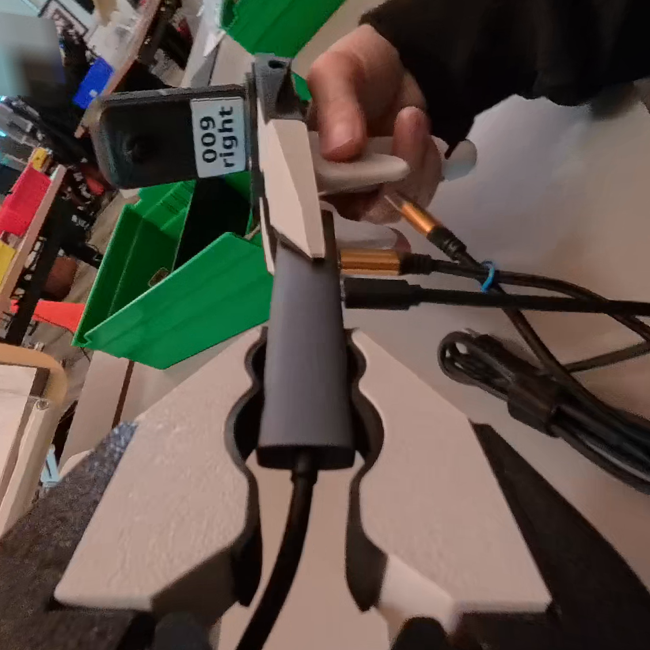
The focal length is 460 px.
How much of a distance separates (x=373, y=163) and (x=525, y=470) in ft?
0.481

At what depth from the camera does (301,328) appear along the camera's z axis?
124 millimetres

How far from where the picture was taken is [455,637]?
5.9cm

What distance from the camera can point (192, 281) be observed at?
0.380 metres

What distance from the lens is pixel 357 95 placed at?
9.36 inches

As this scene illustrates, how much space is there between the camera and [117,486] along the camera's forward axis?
0.076 m

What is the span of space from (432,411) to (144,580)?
0.064 meters

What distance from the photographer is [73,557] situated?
0.063 meters

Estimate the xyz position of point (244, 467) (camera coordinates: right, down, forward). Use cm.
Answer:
(-1.5, 2.7, 8.2)

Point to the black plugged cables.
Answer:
[589,343]

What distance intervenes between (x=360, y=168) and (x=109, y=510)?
0.159 meters

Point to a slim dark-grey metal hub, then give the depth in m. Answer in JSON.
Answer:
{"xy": [304, 367], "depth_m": 0.111}

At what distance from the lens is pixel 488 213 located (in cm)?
31.9

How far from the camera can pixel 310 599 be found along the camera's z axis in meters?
0.260

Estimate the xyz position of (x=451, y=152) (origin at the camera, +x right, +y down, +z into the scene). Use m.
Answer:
(0.065, -0.087, 0.261)
